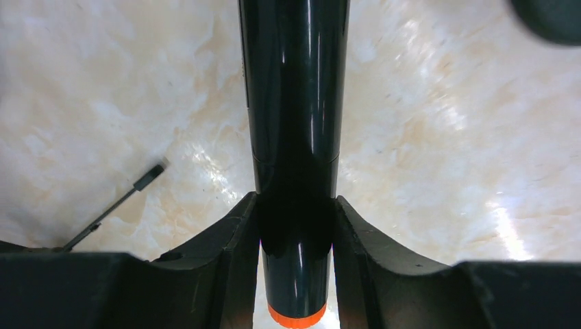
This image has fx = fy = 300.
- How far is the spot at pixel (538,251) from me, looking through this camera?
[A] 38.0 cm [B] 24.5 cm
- [B] 24.5 cm
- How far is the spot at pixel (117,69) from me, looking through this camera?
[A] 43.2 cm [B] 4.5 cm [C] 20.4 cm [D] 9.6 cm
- [C] 20.4 cm
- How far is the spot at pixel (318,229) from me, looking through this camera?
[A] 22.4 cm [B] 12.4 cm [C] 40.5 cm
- [B] 12.4 cm
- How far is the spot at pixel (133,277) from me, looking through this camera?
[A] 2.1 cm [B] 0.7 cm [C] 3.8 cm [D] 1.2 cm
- [C] 3.8 cm
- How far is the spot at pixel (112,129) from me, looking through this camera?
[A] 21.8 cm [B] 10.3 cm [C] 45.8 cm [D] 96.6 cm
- [A] 21.8 cm
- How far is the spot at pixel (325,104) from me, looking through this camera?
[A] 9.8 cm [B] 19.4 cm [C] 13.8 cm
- [A] 9.8 cm
